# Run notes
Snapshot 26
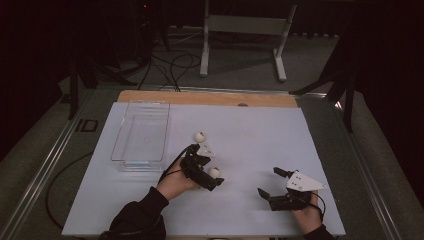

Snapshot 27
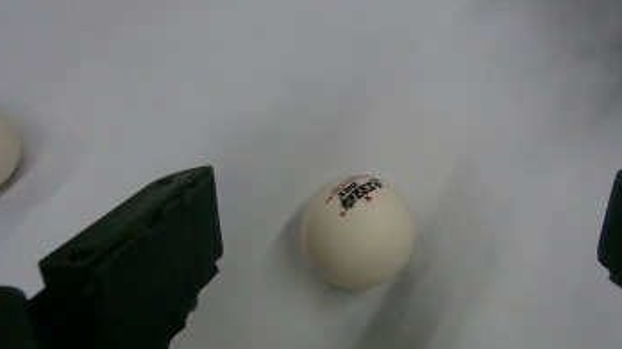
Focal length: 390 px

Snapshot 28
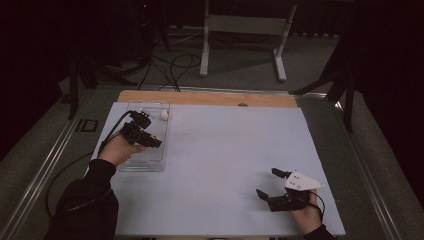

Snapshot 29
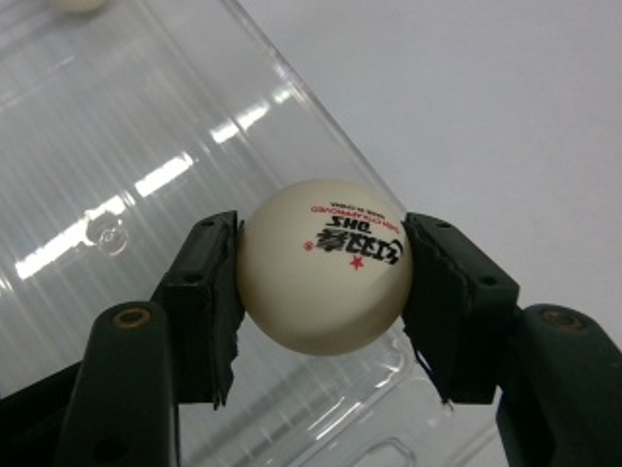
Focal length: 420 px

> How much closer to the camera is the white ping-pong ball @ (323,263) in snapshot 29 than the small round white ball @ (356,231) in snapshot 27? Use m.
0.034
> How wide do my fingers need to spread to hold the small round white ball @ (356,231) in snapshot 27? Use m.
0.037
